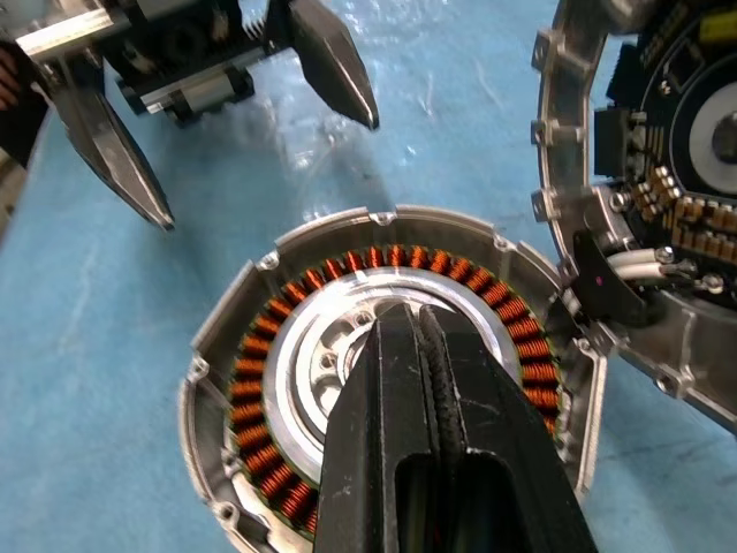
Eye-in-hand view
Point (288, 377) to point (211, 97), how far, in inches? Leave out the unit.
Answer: 5.1
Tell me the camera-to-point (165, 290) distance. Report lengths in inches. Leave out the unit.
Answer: 6.5
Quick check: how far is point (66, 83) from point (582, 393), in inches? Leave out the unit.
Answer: 6.7
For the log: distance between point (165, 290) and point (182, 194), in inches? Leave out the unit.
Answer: 2.0
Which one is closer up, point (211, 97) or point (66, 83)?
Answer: point (66, 83)
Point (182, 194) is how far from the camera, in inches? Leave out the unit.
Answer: 7.7
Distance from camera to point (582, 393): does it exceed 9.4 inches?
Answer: no
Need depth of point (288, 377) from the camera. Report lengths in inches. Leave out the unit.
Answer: 4.3
